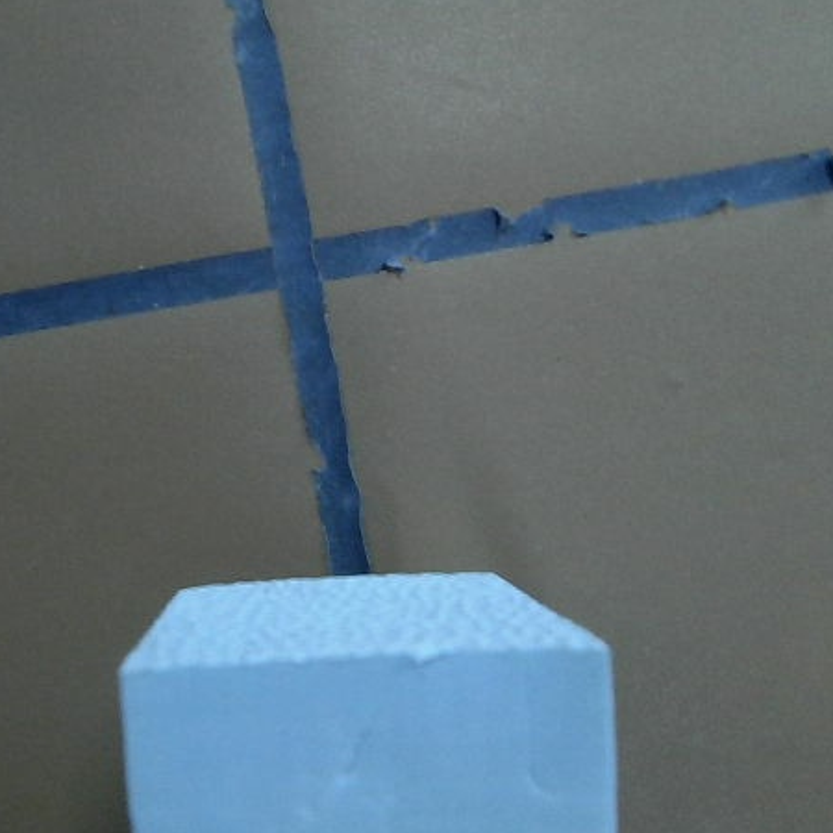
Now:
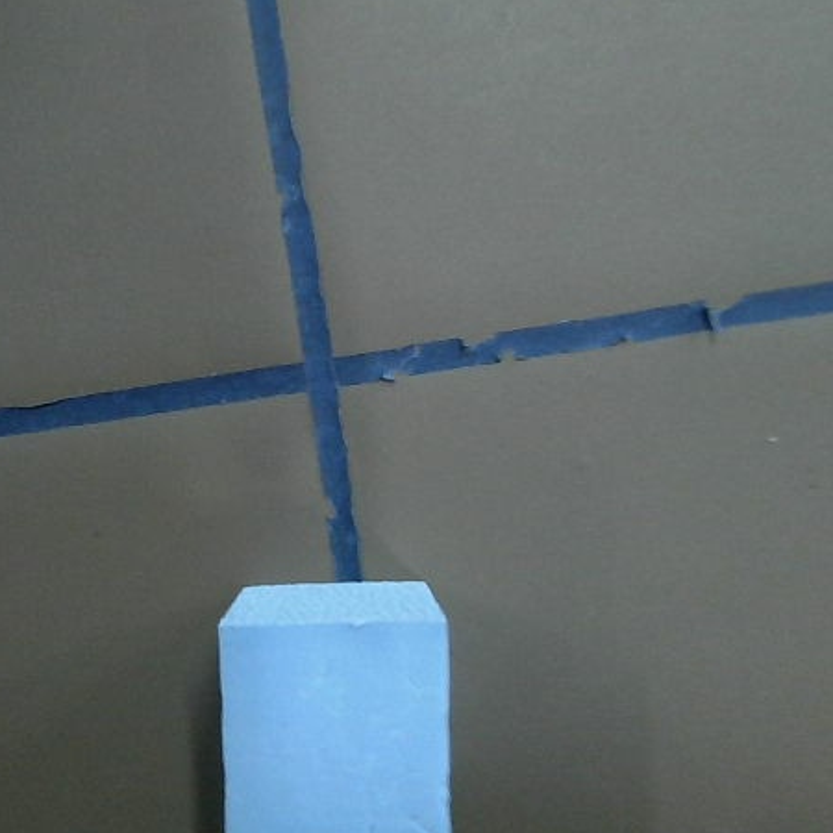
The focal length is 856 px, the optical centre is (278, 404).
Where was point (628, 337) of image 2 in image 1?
[728, 202]
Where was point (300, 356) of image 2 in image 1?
[267, 238]
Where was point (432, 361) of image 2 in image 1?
[455, 242]
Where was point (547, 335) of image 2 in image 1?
[616, 201]
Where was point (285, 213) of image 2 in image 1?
[239, 36]
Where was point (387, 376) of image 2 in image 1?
[393, 264]
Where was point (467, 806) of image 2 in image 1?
out of view
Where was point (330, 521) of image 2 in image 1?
[317, 475]
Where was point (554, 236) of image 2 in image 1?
[620, 62]
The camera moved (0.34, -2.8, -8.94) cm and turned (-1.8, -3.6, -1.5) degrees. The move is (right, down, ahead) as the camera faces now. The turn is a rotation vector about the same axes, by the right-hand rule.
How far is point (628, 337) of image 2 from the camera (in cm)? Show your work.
Match in image 1: (728, 202)
Lens distortion: small
With the camera's turn undone = (728, 202) rotated by (1.8, 3.6, 1.5) degrees = (809, 179)
Parallax in x = 809 − 628 = 181 px
Pixels from centre = 809 − 278 = 531 px
Depth = (focal length × move right − pixels from centre × move ahead) ÷ parallax = (856 × 0.34 − 531 × (-8.94)) ÷ 181 = (291.04 − (-4747.14)) ÷ 181 = 5038.18 ÷ 181 = 27.8 cm
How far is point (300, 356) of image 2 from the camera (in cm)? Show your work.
Match in image 1: (267, 238)
Lens distortion: small
With the camera's turn undone = (267, 238) rotated by (1.8, 3.6, 1.5) degrees = (326, 210)
Parallax in y = 210 − 356 = -146 px
Pixels from centre = 210 − 404 = -194 px
Depth = (focal length × move down − pixels from centre × move ahead) ÷ parallax = (856 × (-2.8) − (-194) × (-8.94)) ÷ (-146) = (-2396.8 − 1734.36) ÷ (-146) = -4131.16 ÷ (-146) = 28.3 cm
